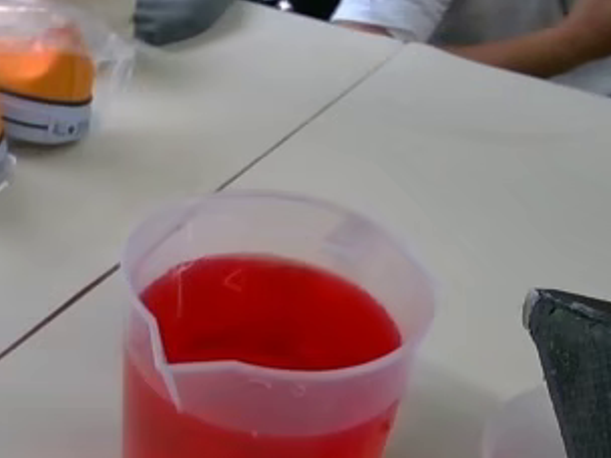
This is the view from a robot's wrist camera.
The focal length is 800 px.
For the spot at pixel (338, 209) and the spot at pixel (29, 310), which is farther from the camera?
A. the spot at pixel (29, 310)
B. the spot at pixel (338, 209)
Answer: A
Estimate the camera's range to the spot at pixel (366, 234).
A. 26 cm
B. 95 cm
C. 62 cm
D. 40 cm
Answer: A
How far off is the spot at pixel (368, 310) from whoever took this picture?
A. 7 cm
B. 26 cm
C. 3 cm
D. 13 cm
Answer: B
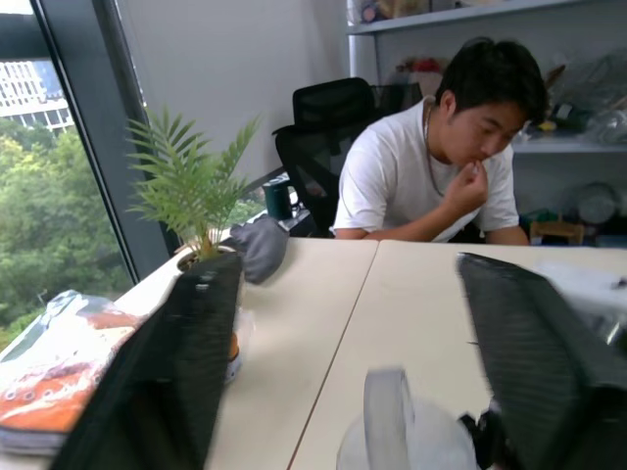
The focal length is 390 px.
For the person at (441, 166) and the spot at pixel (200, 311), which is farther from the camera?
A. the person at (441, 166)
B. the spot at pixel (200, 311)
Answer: A
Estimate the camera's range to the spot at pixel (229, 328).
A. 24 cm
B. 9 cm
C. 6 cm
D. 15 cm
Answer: B
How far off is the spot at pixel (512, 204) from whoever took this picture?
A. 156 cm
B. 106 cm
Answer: B
